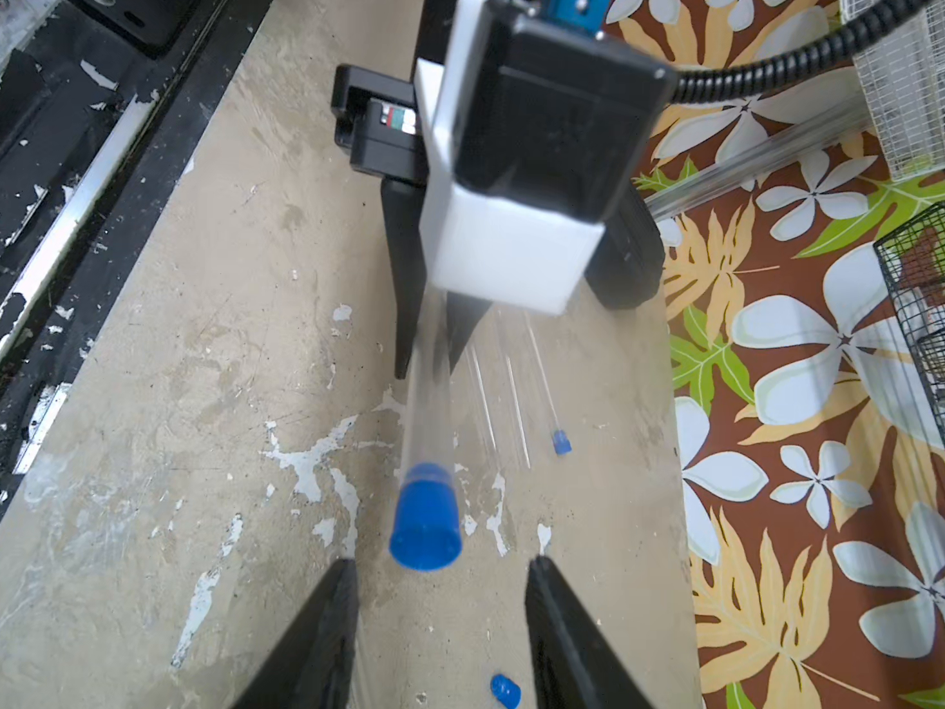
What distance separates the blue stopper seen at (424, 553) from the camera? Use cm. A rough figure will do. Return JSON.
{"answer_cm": 10}

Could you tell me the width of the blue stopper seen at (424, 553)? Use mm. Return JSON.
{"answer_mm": 15}

